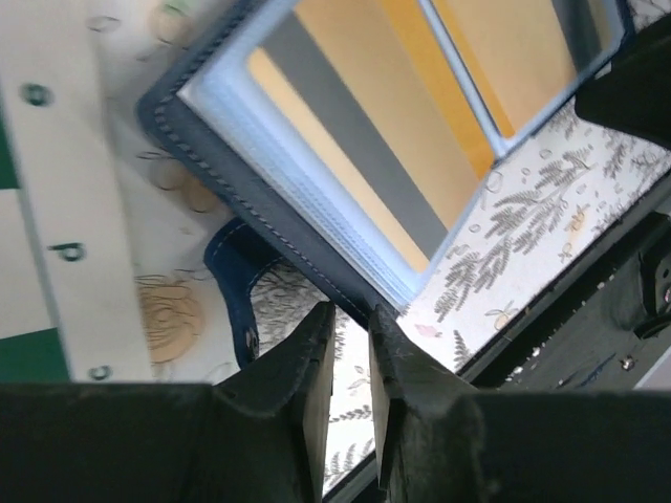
The distance between the lens and the spot at pixel (657, 63) is 13.9 centimetres.
The depth offset of the spot at pixel (438, 188) relative to the spot at pixel (420, 353) is 5.0 centimetres.
The camera sees the spot at pixel (464, 165) at a depth of 15.3 centimetres.
The additional distance from the camera to the spot at pixel (263, 307), beyond the spot at pixel (394, 24), is 2.6 centimetres.
Straight-line distance, the spot at pixel (394, 24) to the spot at pixel (438, 188): 5.2 centimetres.
The distance between the lens and the spot at pixel (402, 150) is 13.6 centimetres.
